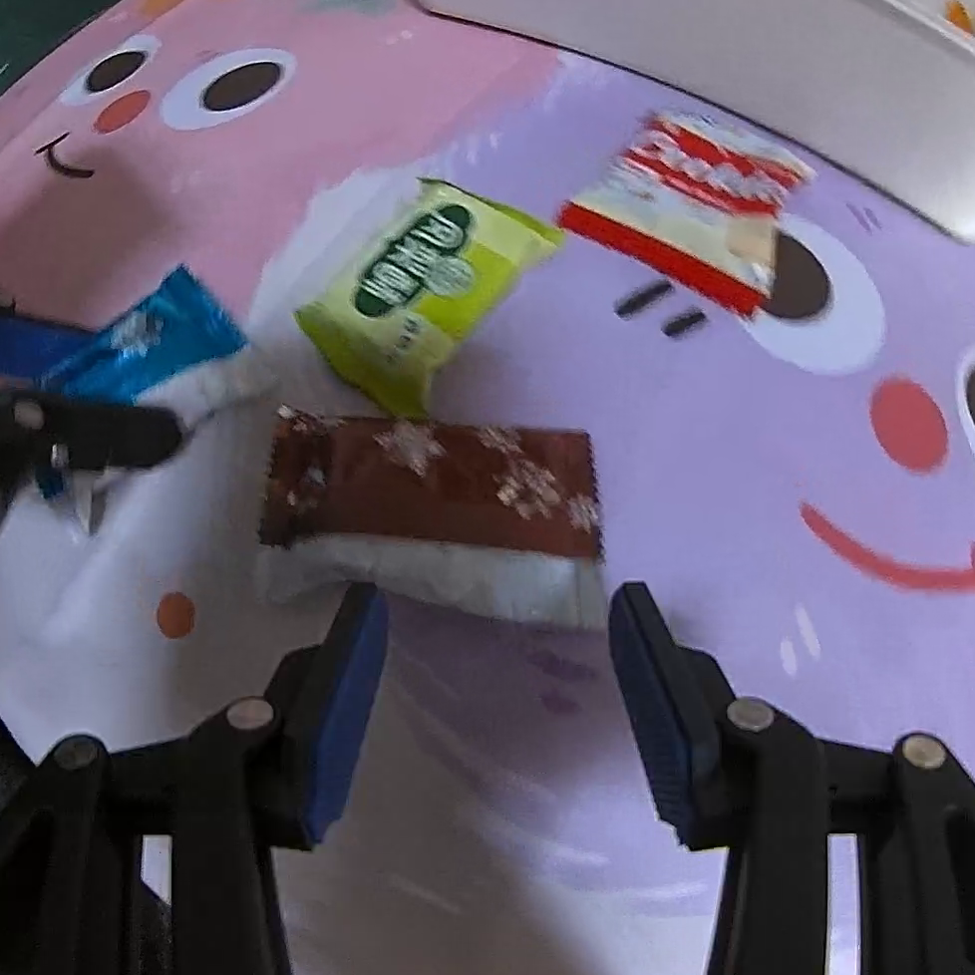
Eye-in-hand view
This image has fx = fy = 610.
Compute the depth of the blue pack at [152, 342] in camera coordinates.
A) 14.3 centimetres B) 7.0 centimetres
A
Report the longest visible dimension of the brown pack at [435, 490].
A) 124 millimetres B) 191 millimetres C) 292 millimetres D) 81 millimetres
D
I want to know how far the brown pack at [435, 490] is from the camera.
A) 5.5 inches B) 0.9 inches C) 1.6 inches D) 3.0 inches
A
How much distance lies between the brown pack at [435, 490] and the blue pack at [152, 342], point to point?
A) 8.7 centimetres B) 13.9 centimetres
A
